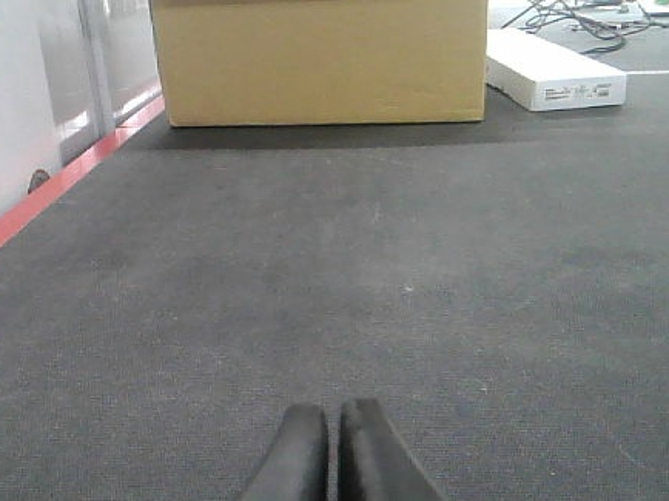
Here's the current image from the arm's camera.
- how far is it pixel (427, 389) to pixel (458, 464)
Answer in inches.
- Looks like 2.8 in.
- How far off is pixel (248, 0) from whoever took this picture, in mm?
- Approximately 1024 mm.
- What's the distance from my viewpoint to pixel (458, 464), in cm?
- Roughly 38.3 cm from the viewpoint.
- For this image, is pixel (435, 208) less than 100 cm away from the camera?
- Yes.
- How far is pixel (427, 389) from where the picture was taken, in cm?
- 44.8 cm from the camera.
